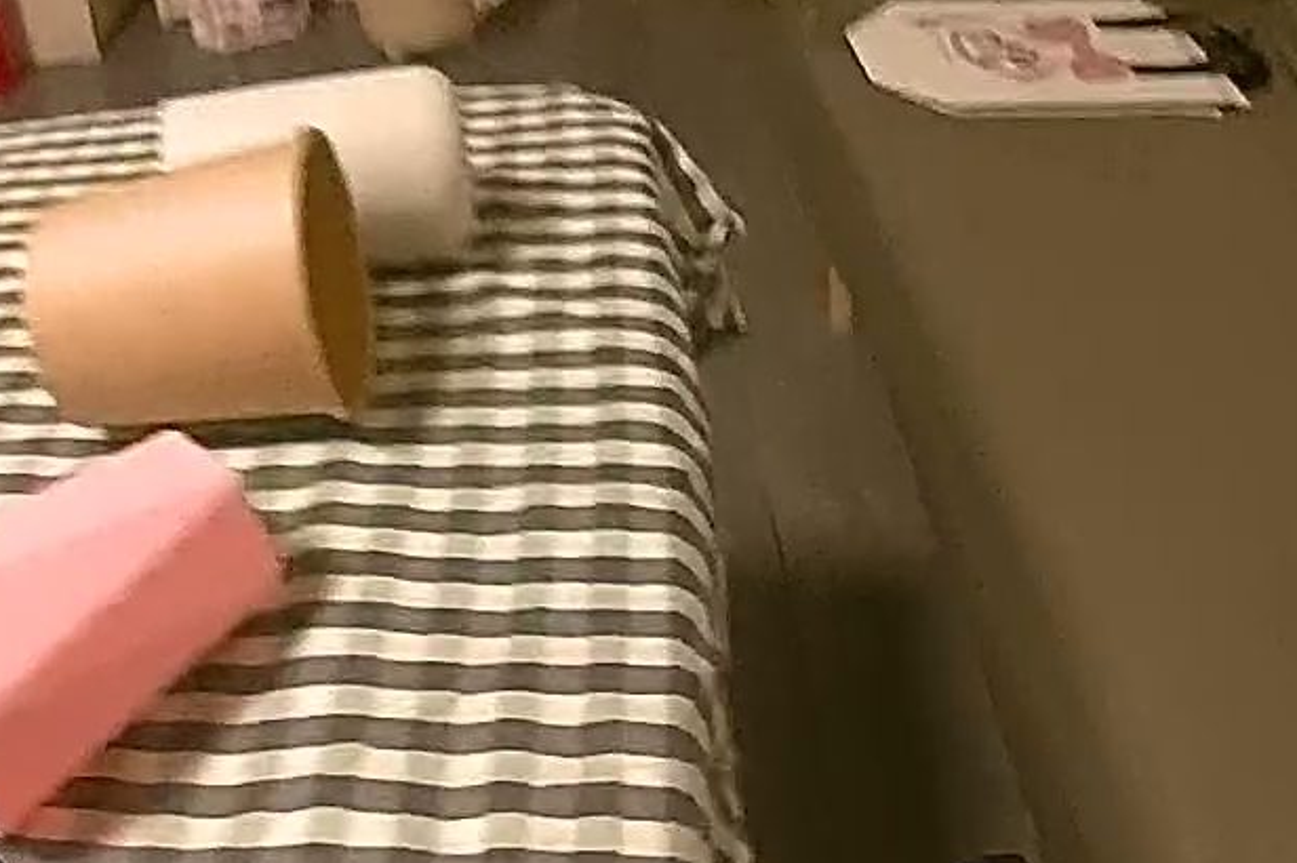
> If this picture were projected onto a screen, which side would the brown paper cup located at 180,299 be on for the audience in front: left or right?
Left
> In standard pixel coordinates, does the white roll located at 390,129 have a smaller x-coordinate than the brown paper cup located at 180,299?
No
